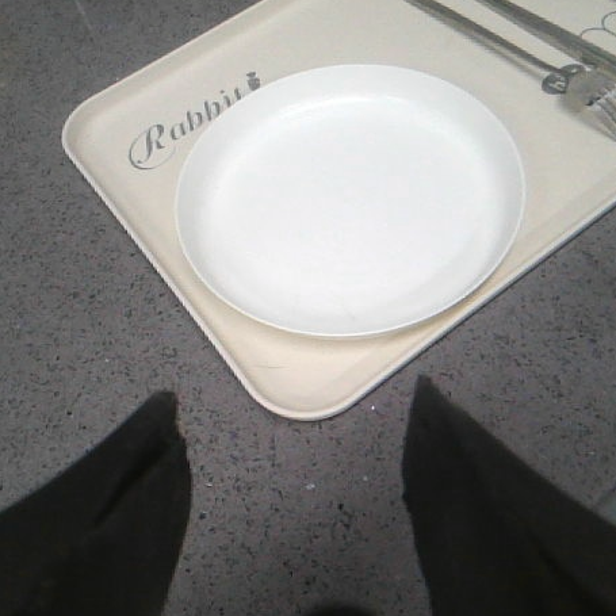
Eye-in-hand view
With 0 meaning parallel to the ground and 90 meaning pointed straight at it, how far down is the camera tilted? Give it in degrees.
59
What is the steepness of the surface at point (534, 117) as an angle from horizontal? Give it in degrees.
0
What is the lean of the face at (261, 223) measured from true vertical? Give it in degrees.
88
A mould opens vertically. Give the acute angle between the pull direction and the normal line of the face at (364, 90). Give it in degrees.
30
